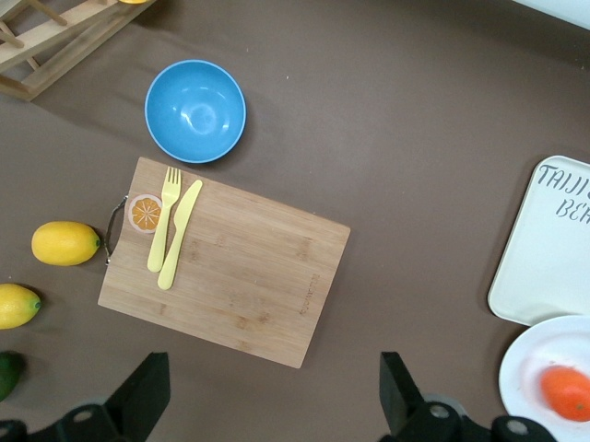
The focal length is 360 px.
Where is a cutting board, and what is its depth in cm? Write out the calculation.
Pixel: (250, 277)
Edge pixels: (121, 231), (325, 299)
Apparent size = sqrt((325 - 121)^2 + (299 - 231)^2) = 215 px
Real size: about 32.6 cm
Depth = focal length * real size / apparent size = 360 * 32.6 / 215 = 54.6 cm
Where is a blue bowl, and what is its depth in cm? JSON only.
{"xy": [195, 110], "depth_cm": 51.8}
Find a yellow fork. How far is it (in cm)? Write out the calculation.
Pixel: (163, 220)
Edge pixels: (153, 272), (176, 168)
Apparent size = sqrt((176 - 153)^2 + (272 - 168)^2) = 107 px
Real size: about 16.0 cm
Depth = focal length * real size / apparent size = 360 * 16.0 / 107 = 53.8 cm
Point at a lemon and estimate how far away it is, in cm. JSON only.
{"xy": [64, 243], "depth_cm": 49.6}
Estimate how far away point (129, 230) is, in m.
0.534
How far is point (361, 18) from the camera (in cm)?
52.2
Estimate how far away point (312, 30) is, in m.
0.522
